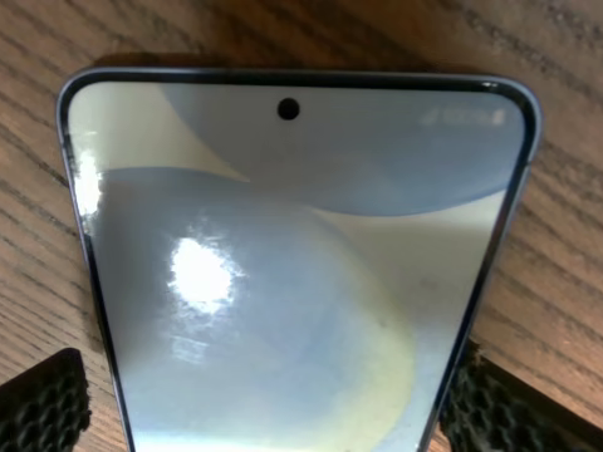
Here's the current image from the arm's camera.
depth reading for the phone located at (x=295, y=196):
7.4 cm
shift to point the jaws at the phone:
right by 0.9 cm; up by 4.5 cm
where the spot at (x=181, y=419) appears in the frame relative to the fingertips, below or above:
below
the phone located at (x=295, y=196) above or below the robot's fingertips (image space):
above
